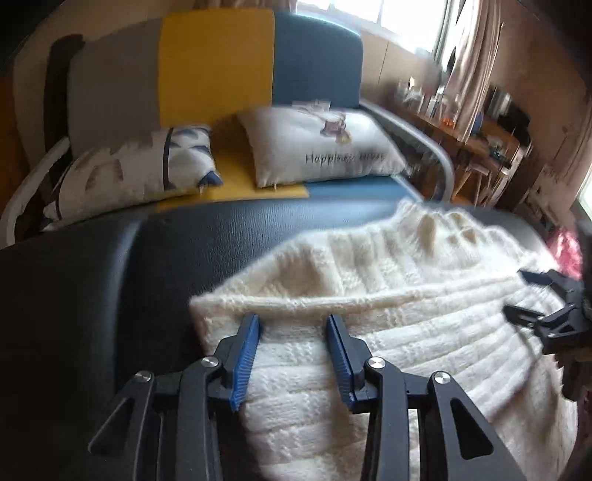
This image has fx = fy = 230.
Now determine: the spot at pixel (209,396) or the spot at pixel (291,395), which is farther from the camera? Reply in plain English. The spot at pixel (291,395) is more distant.
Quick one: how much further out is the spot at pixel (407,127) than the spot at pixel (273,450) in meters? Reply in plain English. Depth difference is 0.544 m.
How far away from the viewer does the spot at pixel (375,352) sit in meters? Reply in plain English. Roughly 0.109 m from the viewpoint.
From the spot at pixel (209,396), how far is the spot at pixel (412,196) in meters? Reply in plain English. Roughly 0.753 m.
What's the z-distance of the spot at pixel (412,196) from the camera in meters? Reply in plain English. 0.640 m, roughly.
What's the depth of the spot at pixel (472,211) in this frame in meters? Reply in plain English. I'd say 0.306 m.
